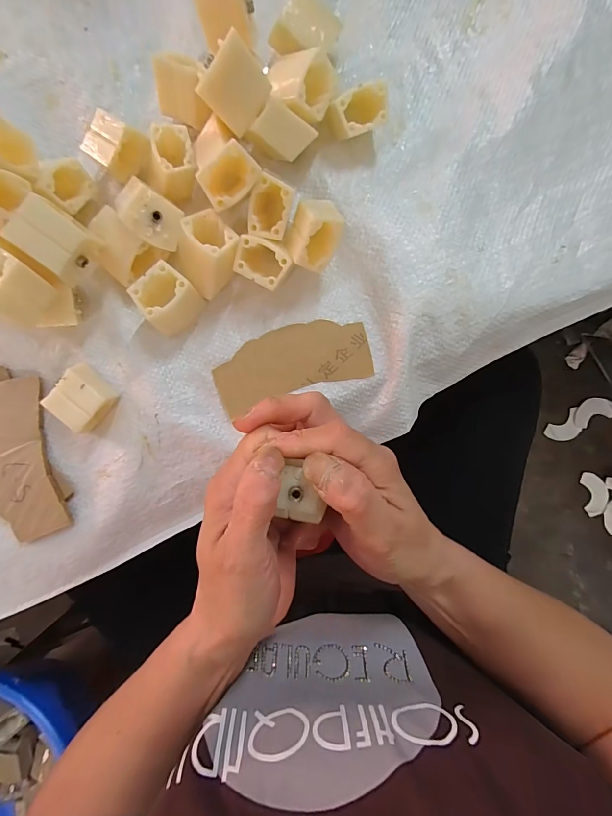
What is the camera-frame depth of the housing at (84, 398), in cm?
26.0
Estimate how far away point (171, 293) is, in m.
0.24
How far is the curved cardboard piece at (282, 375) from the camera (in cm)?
27.0
